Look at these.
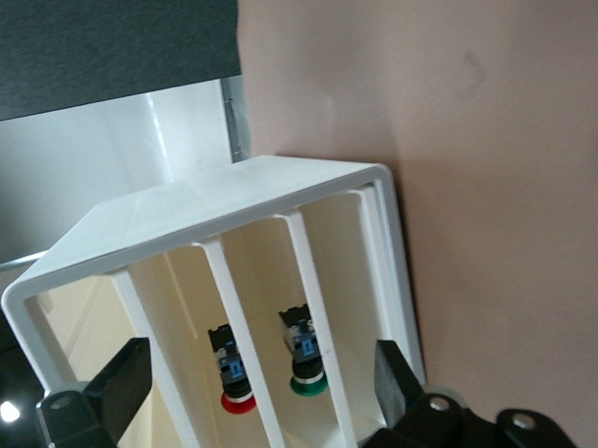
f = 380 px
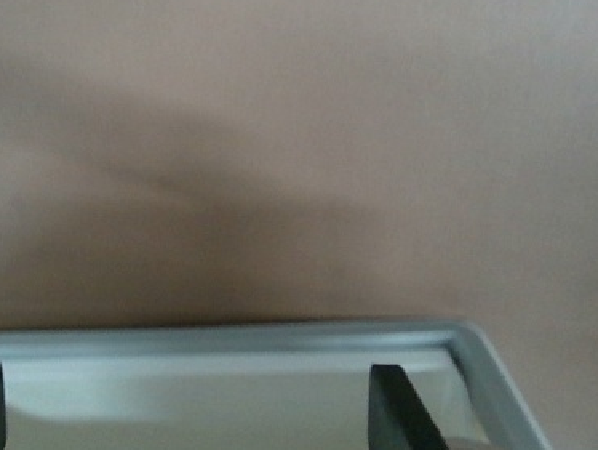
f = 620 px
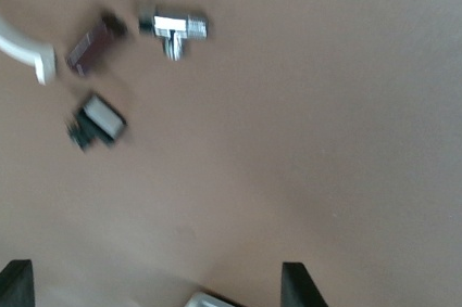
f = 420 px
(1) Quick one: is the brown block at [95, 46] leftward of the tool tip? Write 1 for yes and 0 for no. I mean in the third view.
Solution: 1
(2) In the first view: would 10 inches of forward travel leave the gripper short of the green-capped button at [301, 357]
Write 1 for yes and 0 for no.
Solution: 0
